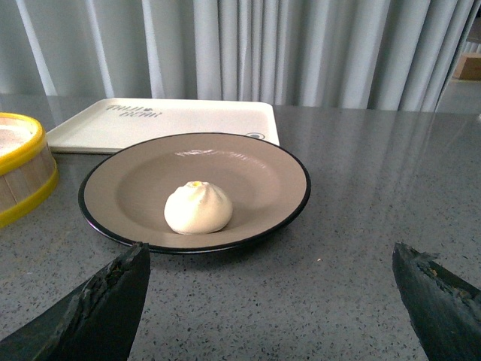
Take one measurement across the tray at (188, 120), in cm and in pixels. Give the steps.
Actual size: about 41.1 cm
Edges: (53, 129), (273, 117)
Size in the image = sqrt((273 - 53)^2 + (129 - 117)^2) = 220 px
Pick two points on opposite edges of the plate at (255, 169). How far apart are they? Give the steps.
Actual size: about 21.2 cm
Edges: (79, 200), (310, 186)
Size in the image = sqrt((310 - 79)^2 + (200 - 186)^2) = 231 px
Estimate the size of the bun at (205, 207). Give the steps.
Actual size: about 5.7 cm
Edges: (164, 207), (232, 207)
Size in the image = 232 - 164 = 68 px
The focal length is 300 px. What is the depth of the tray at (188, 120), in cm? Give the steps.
Distance from the camera = focal length * actual size / size in the image = 300 * 41.1 / 220 = 56.0 cm
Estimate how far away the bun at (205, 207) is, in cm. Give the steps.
Distance from the camera = focal length * actual size / size in the image = 300 * 5.7 / 68 = 25.1 cm
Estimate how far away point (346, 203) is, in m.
0.353
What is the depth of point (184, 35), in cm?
66.9
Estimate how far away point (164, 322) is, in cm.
21.5
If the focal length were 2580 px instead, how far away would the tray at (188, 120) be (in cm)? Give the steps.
Distance from the camera = focal length * actual size / size in the image = 2580 * 41.1 / 220 = 482.0 cm
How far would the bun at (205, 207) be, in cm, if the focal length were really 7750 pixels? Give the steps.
Distance from the camera = focal length * actual size / size in the image = 7750 * 5.7 / 68 = 649.6 cm
